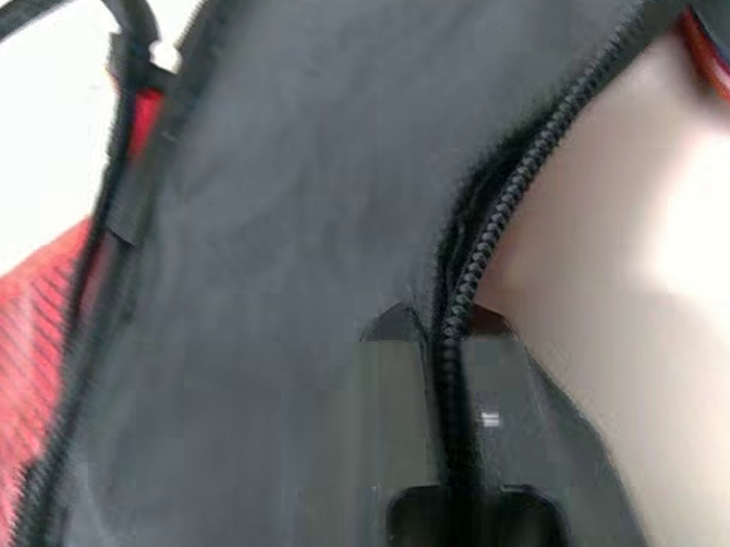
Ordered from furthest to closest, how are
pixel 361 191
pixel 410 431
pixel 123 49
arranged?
pixel 123 49
pixel 361 191
pixel 410 431

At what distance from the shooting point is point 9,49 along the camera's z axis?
0.251 m

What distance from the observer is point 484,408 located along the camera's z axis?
67 millimetres

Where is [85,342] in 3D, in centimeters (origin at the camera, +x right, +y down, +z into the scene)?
(-7.4, 1.8, 15.8)

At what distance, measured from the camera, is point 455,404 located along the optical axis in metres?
0.073

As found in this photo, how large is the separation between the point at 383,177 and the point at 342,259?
0.77 inches

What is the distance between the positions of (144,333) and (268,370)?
0.146 feet

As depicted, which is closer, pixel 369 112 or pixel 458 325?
pixel 458 325

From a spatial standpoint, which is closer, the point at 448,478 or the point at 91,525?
the point at 448,478

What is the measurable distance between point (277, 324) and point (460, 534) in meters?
0.069

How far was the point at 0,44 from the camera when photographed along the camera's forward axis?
25.4 cm

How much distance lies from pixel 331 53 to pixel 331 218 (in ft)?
0.173

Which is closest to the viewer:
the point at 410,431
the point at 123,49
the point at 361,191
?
the point at 410,431

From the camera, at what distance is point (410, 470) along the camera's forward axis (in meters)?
0.062

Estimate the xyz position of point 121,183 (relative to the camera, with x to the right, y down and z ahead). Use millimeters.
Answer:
(-71, -26, 173)

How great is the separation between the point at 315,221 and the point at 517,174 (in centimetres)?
6.0

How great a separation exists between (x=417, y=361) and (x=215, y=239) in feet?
0.299

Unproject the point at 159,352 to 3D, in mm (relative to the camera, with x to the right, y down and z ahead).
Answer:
(-49, 19, 144)

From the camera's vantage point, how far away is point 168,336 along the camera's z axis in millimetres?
144

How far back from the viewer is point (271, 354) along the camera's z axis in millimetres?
125

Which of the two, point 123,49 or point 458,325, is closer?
point 458,325

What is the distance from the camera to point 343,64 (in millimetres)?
152

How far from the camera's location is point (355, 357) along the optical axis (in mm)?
75
